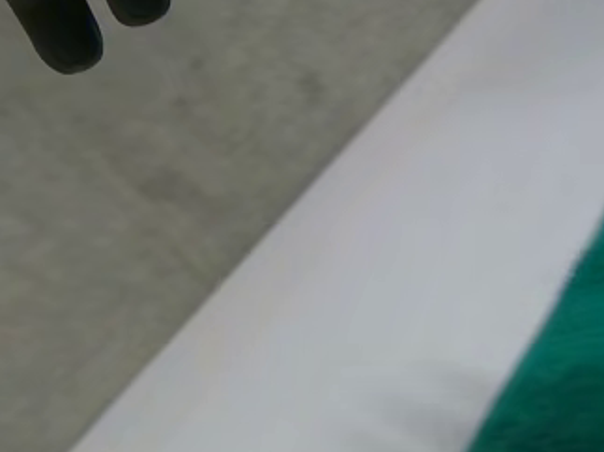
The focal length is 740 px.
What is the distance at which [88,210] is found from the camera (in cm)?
67.7

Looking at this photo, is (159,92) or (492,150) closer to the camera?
(492,150)

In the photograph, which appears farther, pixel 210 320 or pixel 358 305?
pixel 210 320

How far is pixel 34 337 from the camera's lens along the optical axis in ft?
2.170

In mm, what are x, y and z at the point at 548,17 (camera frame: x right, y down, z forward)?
(211, -179, 611)

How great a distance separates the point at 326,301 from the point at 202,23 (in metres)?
0.345

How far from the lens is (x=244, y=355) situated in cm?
54.3

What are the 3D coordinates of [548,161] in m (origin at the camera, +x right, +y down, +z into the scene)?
(0.145, -0.038, 0.424)

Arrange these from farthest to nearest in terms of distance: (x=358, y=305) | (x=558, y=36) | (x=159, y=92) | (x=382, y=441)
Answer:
(x=159, y=92) → (x=558, y=36) → (x=358, y=305) → (x=382, y=441)

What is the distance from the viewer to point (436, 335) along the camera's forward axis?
14.78 inches

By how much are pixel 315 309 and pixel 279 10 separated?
14.48 inches

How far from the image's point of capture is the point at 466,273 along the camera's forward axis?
398 mm

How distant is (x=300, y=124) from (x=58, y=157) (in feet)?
0.781

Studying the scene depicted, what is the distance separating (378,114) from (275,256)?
8.53 inches

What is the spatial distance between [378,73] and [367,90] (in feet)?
0.078

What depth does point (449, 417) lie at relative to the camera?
1.056 feet

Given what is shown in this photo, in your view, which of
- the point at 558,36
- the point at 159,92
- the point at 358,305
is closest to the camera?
the point at 358,305

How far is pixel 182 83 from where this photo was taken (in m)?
0.709

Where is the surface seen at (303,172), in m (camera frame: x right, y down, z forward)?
(0.003, -0.055, 0.760)

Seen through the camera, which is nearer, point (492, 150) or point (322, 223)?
point (492, 150)

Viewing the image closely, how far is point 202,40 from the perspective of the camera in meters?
0.716

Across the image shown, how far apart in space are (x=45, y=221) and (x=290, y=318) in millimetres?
266

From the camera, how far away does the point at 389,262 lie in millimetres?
477
